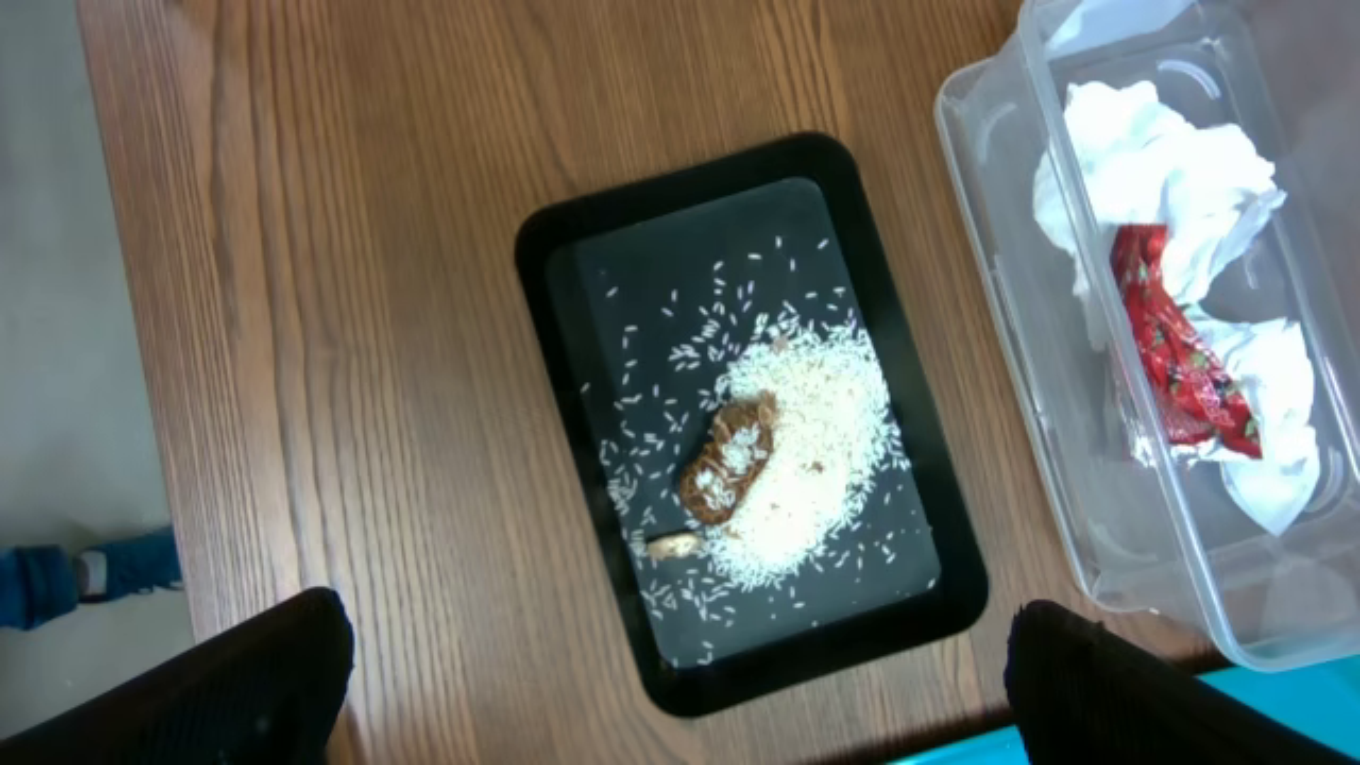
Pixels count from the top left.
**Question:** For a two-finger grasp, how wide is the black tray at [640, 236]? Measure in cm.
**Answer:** 19.9

